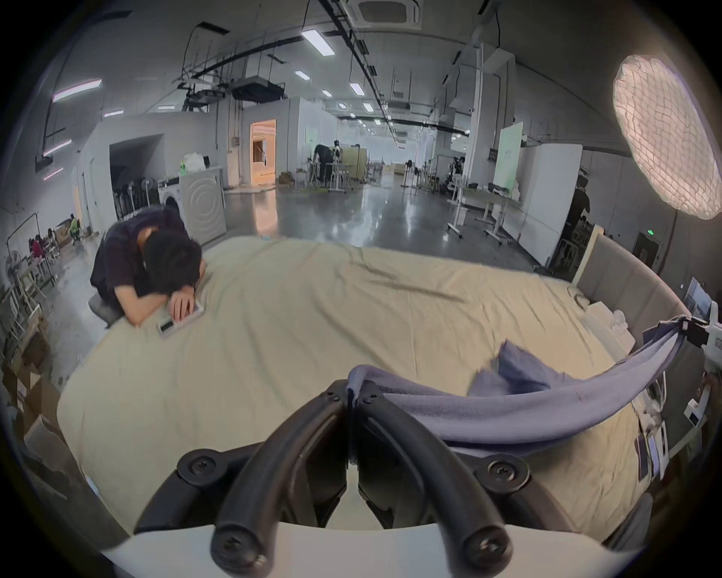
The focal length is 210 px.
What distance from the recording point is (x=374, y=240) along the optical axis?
245.1 centimetres

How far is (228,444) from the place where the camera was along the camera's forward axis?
0.24 metres

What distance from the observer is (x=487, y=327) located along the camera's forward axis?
53.4cm

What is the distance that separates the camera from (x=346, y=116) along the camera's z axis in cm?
540.6

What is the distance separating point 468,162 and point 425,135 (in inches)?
67.99

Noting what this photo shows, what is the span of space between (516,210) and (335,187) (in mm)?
4174

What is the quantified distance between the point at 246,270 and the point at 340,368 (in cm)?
52.8

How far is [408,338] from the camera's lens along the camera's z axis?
48.9 cm

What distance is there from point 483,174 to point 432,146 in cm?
195.5

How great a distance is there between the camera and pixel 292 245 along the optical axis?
0.91 metres

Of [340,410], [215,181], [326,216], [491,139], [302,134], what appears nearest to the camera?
[340,410]

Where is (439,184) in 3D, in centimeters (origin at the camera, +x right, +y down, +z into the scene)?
(238.1, -323.6, 575.9)

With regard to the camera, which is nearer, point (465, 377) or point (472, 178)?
point (465, 377)

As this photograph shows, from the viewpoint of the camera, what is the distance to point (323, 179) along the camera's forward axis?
5401mm

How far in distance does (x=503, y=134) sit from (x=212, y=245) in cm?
527.7

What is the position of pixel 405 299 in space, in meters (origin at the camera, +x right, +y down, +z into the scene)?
(0.131, 0.029, 0.623)

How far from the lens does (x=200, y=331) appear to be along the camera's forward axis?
1.432 ft

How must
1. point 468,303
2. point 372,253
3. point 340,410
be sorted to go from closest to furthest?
point 340,410 → point 468,303 → point 372,253

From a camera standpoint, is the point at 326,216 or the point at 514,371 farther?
the point at 326,216

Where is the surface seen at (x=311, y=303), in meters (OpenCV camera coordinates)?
(-0.135, 0.038, 0.572)

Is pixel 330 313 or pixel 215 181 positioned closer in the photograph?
pixel 330 313

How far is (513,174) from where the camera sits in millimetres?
2713

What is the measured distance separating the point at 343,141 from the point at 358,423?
753.0 cm
